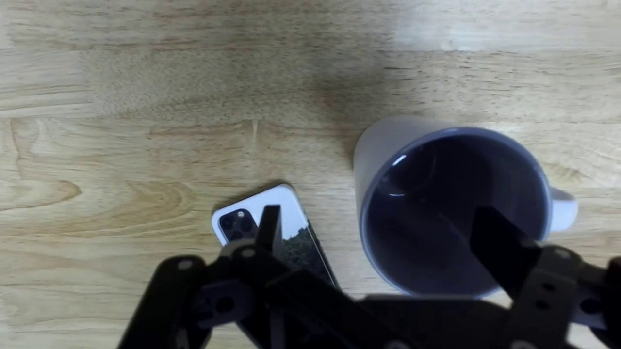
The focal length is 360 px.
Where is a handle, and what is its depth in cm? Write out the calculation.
Position in the image: (563, 200)
Edge pixels: (563, 191), (563, 230)
Size in pixels = 230 - 191 = 39 px
True size ≈ 2.1 cm
Distance = focal length · true size / size in pixels = 360 · 2.1 / 39 = 19.4 cm
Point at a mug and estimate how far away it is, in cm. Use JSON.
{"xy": [436, 168], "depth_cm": 27.4}
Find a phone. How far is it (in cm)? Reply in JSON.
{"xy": [236, 219], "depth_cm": 29.0}
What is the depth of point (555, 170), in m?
0.280
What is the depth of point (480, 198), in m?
0.214
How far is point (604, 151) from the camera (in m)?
0.274
